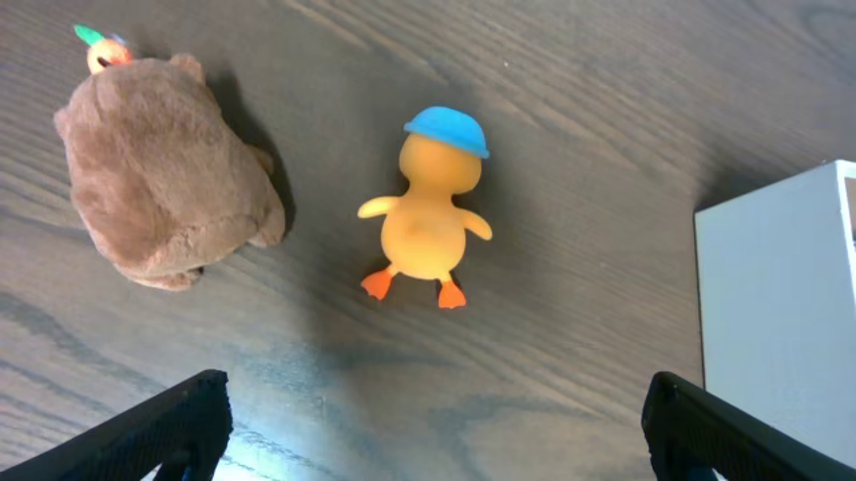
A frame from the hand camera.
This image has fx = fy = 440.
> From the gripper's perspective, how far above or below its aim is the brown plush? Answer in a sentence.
For the arm to point straight at the brown plush, its up/down shift in the gripper's own frame is 0.9 cm up.
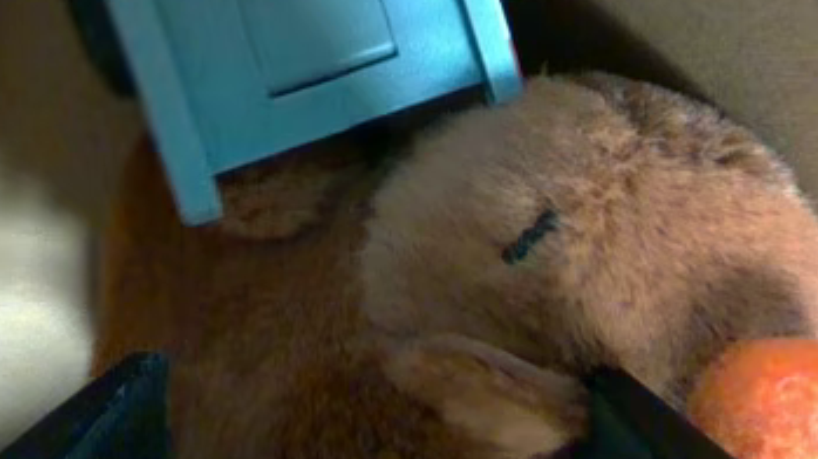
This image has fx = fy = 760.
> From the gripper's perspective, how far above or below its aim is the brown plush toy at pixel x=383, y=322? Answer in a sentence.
For the arm to point straight at the brown plush toy at pixel x=383, y=322, its up/down shift in the gripper's own frame is 1.1 cm up.
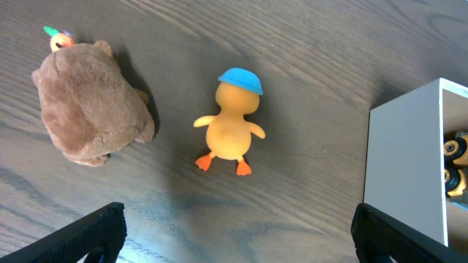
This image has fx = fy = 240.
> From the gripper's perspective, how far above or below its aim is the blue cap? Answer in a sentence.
For the arm to point straight at the blue cap, its up/down shift in the gripper's own frame is 1.2 cm up.
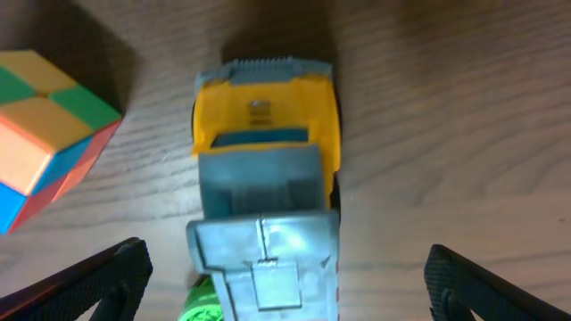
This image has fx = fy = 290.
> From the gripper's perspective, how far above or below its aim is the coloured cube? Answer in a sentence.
For the arm to point straight at the coloured cube, its up/down shift in the gripper's own frame is 3.7 cm up.
